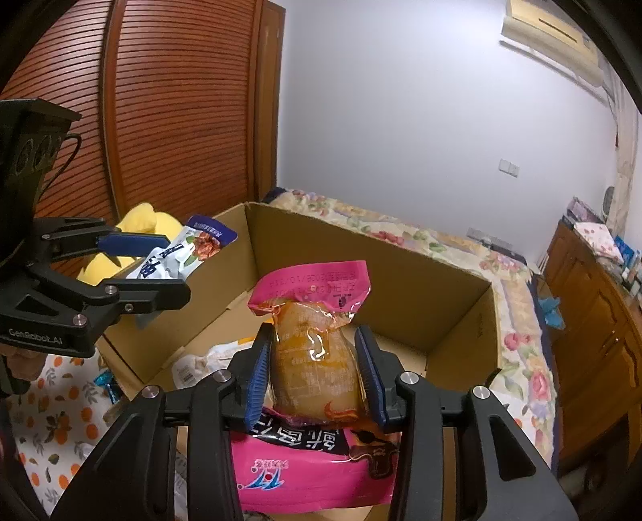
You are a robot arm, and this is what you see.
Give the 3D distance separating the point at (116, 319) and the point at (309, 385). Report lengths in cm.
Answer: About 9.9 cm
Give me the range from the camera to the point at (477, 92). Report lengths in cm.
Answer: About 111.6 cm
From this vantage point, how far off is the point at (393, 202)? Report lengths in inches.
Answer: About 74.4 in
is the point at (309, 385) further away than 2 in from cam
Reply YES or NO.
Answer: YES
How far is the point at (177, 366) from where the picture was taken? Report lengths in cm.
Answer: About 22.8 cm
